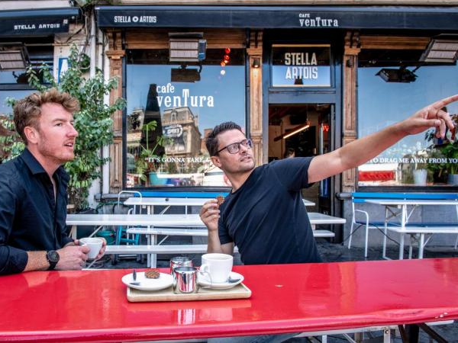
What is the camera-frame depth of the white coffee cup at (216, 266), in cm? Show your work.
Opposite edges: (199, 268), (232, 268)
Real span across the view ~ 12.8 cm
Span in pixels = 232 - 199 = 33 px
Focal length ~ 340 px
Depth = focal length * real span / span in pixels = 340 * 12.8 / 33 = 131.9 cm
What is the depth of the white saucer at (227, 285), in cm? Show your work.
Opposite edges: (197, 282), (244, 280)
Real span across the view ~ 17.8 cm
Span in pixels = sqrt((244 - 197)**2 + (282 - 280)**2) = 47 px
Depth = focal length * real span / span in pixels = 340 * 17.8 / 47 = 128.8 cm
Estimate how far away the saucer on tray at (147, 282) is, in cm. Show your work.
Opposite edges: (121, 280), (174, 282)
Real span across the view ~ 20.4 cm
Span in pixels = sqrt((174 - 121)**2 + (282 - 280)**2) = 53 px
Depth = focal length * real span / span in pixels = 340 * 20.4 / 53 = 130.9 cm
